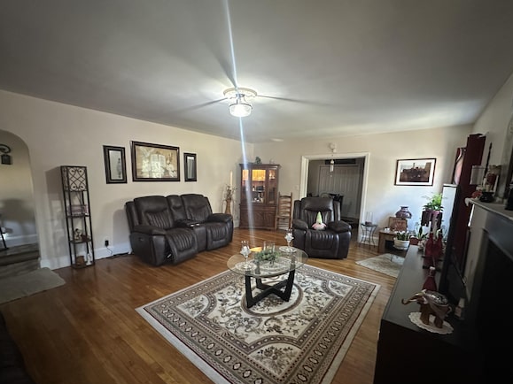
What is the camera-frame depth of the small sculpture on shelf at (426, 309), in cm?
119.7
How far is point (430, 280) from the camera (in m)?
1.54
